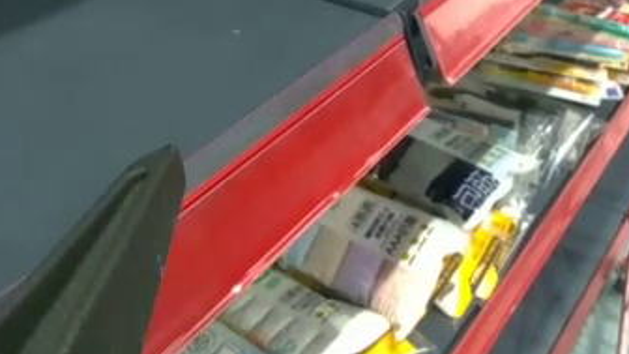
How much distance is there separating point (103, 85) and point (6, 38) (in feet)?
0.266

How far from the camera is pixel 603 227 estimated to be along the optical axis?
1.177 metres

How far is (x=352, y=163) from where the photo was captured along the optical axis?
9.96 inches

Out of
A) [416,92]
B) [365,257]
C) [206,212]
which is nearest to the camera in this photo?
[206,212]

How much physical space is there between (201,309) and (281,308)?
40.6 cm

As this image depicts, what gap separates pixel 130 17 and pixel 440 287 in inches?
16.55

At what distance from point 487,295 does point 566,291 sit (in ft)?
1.702

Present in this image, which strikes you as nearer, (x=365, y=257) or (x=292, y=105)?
(x=292, y=105)

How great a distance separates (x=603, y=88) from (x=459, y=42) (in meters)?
0.682

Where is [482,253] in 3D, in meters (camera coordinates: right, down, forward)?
(0.175, 0.080, 0.627)

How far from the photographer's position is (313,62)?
249mm

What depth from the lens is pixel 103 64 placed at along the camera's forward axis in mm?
274

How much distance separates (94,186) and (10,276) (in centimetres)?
3.9

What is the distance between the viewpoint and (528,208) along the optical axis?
0.721 metres

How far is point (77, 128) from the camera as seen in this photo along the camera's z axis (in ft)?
0.786

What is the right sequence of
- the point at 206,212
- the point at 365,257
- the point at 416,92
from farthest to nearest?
the point at 365,257, the point at 416,92, the point at 206,212

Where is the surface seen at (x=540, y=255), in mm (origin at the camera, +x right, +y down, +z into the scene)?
(266, 92, 703)

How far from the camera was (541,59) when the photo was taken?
2.996 feet

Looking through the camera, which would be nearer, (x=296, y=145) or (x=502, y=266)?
(x=296, y=145)

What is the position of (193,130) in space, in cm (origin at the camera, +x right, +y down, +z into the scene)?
(-4.1, -1.6, 22.4)

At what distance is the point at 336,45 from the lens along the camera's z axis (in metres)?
0.257

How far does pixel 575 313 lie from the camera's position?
3.399 feet
